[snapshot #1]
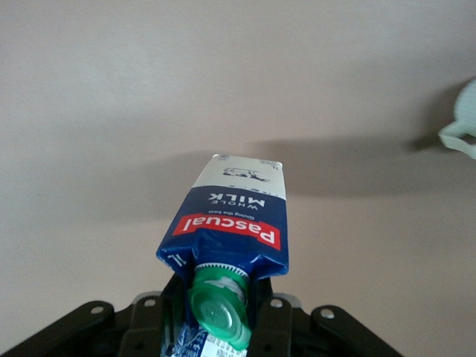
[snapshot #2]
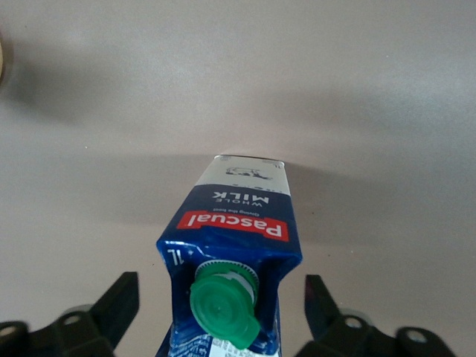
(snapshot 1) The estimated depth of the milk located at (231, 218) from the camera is 157 millimeters.
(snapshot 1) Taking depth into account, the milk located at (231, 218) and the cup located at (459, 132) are 333 millimeters apart.
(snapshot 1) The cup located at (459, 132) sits 341 millimeters from the camera.
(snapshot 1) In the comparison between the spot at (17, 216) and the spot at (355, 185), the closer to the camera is the spot at (355, 185).
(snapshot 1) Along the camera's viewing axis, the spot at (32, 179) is 451 millimeters out.
